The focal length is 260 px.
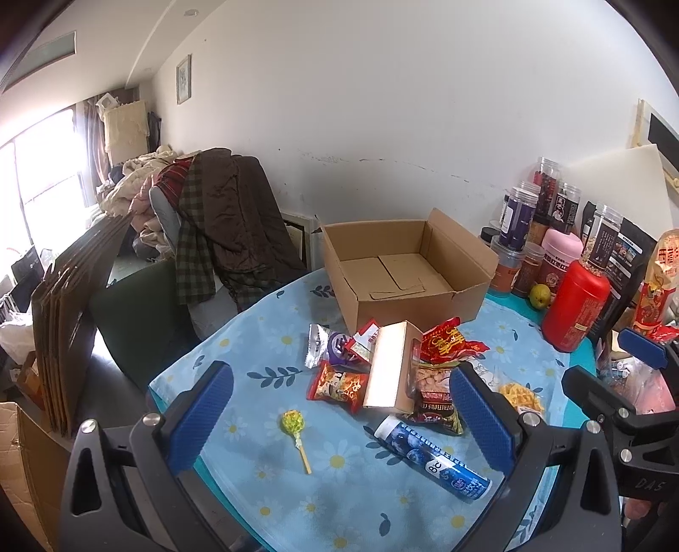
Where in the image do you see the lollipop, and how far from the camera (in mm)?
(293, 424), 252 mm

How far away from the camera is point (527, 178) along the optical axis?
19.00 inches

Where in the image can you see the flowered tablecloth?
(238, 352)

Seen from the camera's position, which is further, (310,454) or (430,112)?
(430,112)

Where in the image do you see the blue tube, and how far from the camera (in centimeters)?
(432,460), 20.9 centimeters

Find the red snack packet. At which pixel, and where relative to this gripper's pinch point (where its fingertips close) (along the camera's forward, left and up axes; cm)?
(337, 385), offset (15.4, 0.1, -7.8)

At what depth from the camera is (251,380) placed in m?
0.31

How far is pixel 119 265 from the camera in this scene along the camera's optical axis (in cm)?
113.3

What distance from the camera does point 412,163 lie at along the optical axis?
26.71 inches

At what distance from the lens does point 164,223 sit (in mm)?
657

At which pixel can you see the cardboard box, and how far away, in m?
[407,271], 0.529 m

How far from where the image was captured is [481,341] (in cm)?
37.3

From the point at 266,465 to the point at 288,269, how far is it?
33.12 inches

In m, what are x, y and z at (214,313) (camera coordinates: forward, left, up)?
(0.776, 0.400, -0.085)

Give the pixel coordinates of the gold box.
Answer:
(388, 369)

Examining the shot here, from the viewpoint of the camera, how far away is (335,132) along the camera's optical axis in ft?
2.58

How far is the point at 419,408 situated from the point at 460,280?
0.946ft

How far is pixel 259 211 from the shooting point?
0.93 metres

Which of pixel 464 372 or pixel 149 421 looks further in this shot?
pixel 464 372

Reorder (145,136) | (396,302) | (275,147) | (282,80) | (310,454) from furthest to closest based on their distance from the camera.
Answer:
(145,136) > (275,147) > (282,80) > (396,302) > (310,454)

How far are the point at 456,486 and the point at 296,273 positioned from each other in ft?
3.03

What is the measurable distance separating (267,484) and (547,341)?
0.50 meters

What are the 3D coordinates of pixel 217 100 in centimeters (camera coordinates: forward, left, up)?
(110.0, 70.2, 107.9)
